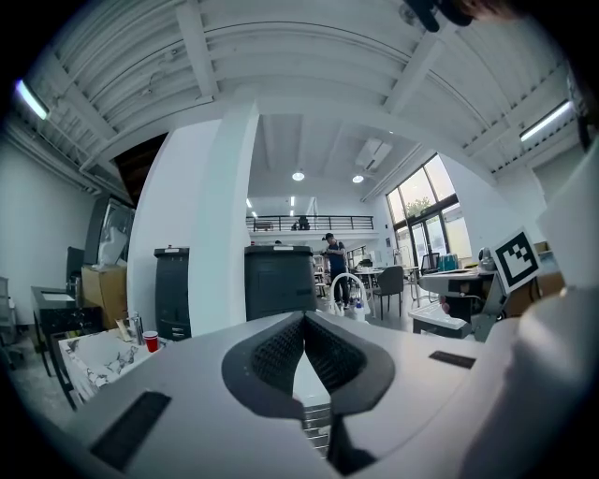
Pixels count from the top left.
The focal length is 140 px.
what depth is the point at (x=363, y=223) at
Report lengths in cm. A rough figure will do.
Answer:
Approx. 671 centimeters
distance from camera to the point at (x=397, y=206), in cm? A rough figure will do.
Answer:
Approx. 567 centimeters
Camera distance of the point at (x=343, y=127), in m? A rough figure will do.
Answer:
Approx. 3.95 meters
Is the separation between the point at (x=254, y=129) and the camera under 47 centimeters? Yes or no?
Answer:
No
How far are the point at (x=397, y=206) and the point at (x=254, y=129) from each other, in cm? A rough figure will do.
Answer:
Approx. 671 centimeters
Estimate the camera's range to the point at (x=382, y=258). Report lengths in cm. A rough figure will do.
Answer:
Approx. 618 centimeters
